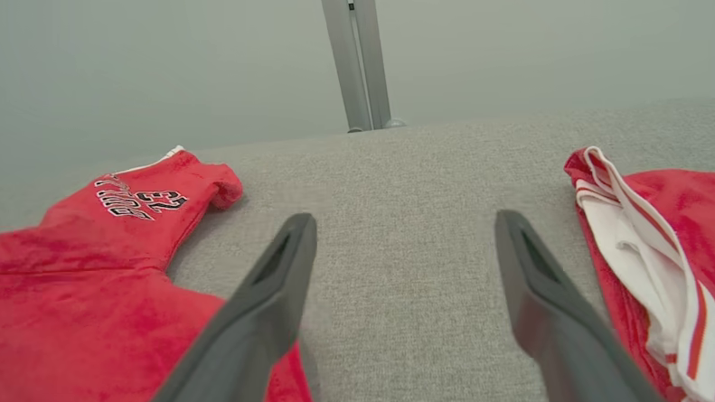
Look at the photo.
1. Is the spot at (298, 103) further away from the camera than the spot at (104, 229)? Write 1 for yes and 0 for no.
1
2. Please report the distance between the lens and the spot at (282, 254).
97 millimeters
3. What depth would a depth sensor at the camera report for the spot at (427, 211)?
296 millimeters
4. The spot at (690, 116) to the spot at (282, 254), how far?
423 millimeters
5. How far off is the spot at (690, 116) from whoever took this picture?
371 millimeters
6. Tell me the distance between the camera and the spot at (319, 100).
727 millimeters
7. Distance between the spot at (319, 100) and the spot at (104, 229) please
485 millimeters
